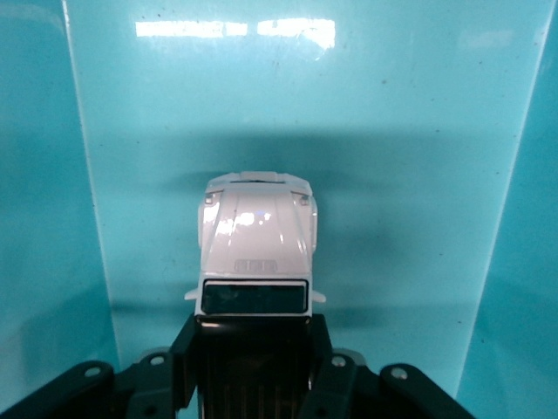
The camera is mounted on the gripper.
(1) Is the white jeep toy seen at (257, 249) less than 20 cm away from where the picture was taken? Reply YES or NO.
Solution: YES.
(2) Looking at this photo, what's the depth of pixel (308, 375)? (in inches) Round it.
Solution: The camera is 5 in from pixel (308, 375).
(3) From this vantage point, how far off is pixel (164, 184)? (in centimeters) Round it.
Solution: I'd estimate 17 cm.
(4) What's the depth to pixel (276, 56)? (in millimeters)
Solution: 157 mm or so.
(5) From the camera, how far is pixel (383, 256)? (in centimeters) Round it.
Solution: That's 19 cm.
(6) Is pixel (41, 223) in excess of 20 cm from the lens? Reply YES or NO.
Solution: NO.
